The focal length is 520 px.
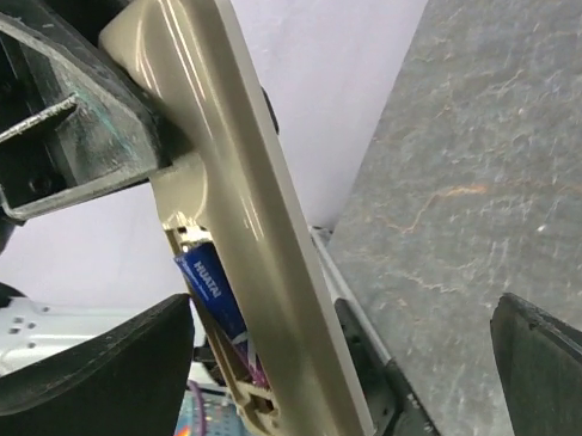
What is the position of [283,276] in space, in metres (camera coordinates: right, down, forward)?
(-0.001, 0.014, 0.125)

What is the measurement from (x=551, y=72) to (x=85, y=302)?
0.657 m

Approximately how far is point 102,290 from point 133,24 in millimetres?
686

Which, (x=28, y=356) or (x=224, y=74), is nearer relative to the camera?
(x=224, y=74)

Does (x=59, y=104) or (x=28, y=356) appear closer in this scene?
(x=59, y=104)

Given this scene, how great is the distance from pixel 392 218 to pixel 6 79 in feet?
1.362

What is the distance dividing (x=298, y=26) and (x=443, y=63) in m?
0.232

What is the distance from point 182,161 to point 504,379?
0.099 m

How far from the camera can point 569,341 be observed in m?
0.098

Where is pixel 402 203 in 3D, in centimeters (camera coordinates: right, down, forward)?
(11.5, -1.5, 52.3)

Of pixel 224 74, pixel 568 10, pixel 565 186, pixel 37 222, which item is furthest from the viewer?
pixel 37 222

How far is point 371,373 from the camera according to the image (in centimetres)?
45.3

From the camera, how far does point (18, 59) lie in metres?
0.164

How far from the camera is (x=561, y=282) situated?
0.287 m

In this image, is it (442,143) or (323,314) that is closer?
(323,314)

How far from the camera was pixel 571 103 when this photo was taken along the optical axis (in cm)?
32.6

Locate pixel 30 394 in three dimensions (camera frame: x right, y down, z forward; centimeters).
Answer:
(-3.9, 2.7, 8.1)

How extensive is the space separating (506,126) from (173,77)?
0.336 metres

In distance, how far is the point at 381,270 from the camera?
52.1cm

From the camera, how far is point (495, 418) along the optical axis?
0.992 feet

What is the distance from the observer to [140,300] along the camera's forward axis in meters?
0.763

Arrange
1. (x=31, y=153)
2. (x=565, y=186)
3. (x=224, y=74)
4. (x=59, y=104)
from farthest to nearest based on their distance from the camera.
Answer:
(x=565, y=186)
(x=31, y=153)
(x=59, y=104)
(x=224, y=74)

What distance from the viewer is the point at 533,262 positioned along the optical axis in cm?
31.5
